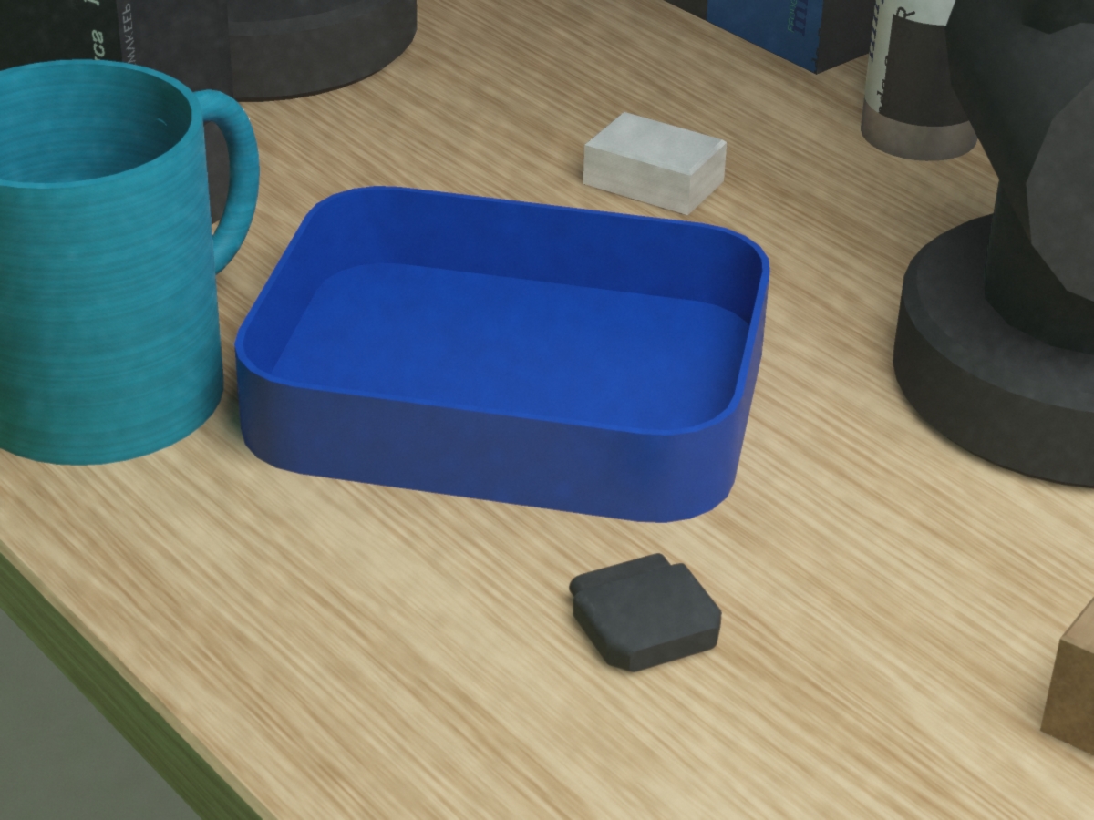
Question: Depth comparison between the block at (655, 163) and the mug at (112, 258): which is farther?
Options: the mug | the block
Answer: the block

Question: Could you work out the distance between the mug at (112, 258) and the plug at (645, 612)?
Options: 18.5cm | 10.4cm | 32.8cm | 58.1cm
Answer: 18.5cm

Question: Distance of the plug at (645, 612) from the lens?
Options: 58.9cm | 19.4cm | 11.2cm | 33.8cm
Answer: 58.9cm

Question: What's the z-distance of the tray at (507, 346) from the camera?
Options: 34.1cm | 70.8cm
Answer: 70.8cm

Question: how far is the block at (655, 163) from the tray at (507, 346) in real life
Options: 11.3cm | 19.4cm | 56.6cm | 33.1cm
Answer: 11.3cm

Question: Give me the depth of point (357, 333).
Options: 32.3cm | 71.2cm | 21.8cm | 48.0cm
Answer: 71.2cm

